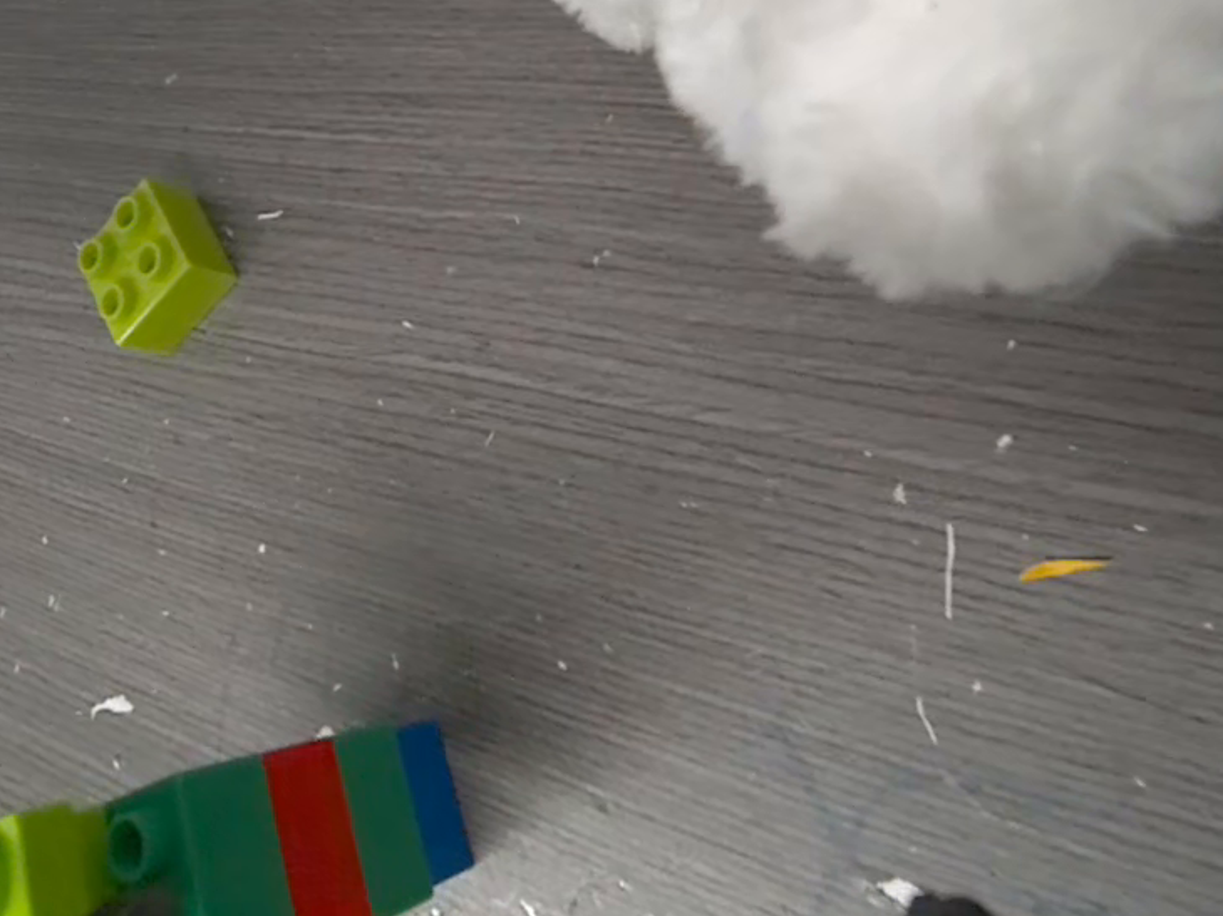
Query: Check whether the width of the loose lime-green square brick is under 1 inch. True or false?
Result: false
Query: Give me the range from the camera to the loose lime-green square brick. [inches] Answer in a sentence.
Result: The loose lime-green square brick appears at a camera distance of 12 inches.
